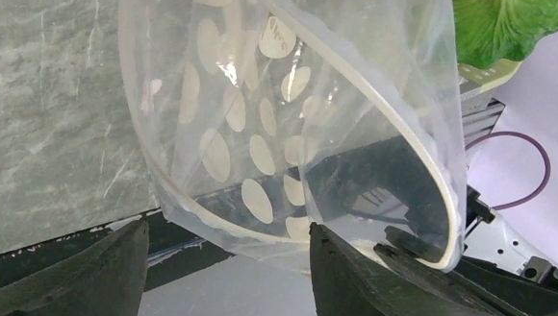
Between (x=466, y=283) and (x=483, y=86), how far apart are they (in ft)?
1.13

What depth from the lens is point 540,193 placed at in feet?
2.48

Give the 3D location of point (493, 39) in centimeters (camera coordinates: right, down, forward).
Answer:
(19.6, -10.9, 40.4)

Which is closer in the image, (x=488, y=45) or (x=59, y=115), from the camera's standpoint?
(x=59, y=115)

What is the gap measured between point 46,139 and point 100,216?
0.10 m

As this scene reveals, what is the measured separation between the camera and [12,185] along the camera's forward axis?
0.29 metres

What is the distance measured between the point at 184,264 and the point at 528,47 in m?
0.41

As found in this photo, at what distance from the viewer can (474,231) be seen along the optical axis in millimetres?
507

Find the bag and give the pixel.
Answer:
(271, 121)

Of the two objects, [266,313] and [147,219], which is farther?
[266,313]

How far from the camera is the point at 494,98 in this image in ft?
2.53

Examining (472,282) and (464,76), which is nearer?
(472,282)

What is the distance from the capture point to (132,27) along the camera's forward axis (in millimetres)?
276

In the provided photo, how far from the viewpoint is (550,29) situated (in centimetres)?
40.1

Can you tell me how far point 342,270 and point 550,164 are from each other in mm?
772

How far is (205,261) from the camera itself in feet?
1.58

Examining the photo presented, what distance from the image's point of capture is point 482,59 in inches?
16.74

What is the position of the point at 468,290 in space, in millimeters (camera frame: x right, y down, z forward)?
(78, 55, 175)
